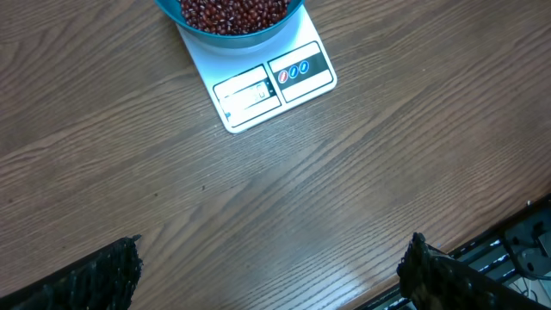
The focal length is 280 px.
**Question:** Is the point at (290, 93) more distant from the camera than 22 in?
**Answer:** No.

**Question:** Say the depth of the point at (58, 130).
**Answer:** Around 13 in.

**Question:** What's the camera depth reading for the point at (366, 213)?
**Answer:** Around 14 in.

**Question:** Report the depth value at the point at (294, 65).
**Answer:** Around 13 in.

**Question:** Straight-line distance, the point at (366, 213) to the point at (348, 75)?
**Answer:** Around 7 in.

**Question:** Judging from the image, how far is the point at (294, 65) from the point at (75, 187)?
**Answer:** Around 12 in.

